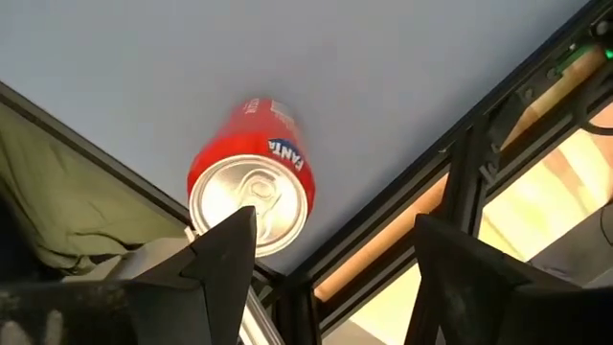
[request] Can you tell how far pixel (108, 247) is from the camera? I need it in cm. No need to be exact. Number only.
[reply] 46
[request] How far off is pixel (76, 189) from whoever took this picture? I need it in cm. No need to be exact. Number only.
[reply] 41
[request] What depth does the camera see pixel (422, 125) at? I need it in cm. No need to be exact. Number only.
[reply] 26
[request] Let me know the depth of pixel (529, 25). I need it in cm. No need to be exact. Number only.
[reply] 24
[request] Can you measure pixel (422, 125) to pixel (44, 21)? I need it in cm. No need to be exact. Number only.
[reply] 29
